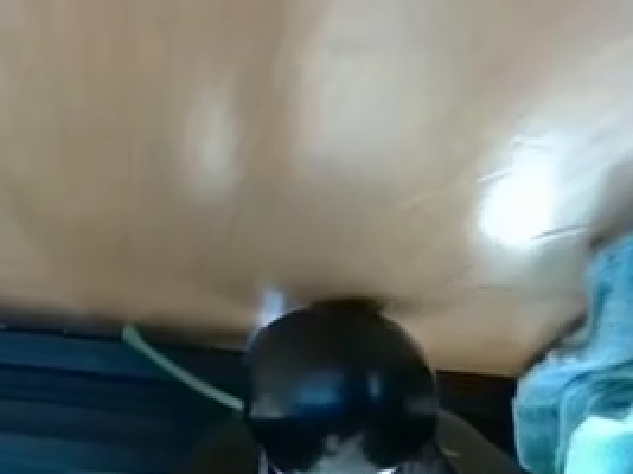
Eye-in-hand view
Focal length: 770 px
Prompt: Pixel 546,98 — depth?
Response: 6.1 cm.

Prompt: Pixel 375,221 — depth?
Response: 8.7 cm.

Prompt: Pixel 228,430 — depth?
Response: 9.3 cm.

